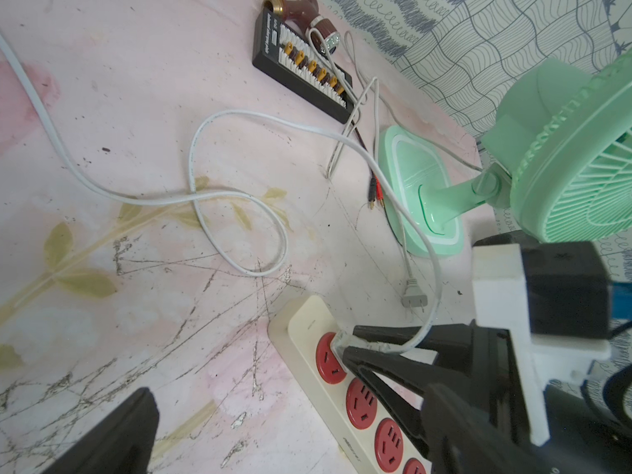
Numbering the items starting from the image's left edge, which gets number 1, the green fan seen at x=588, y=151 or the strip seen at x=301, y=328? the strip
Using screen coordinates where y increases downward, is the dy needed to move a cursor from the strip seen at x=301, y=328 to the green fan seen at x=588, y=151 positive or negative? negative
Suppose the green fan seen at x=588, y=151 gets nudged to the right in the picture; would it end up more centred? no
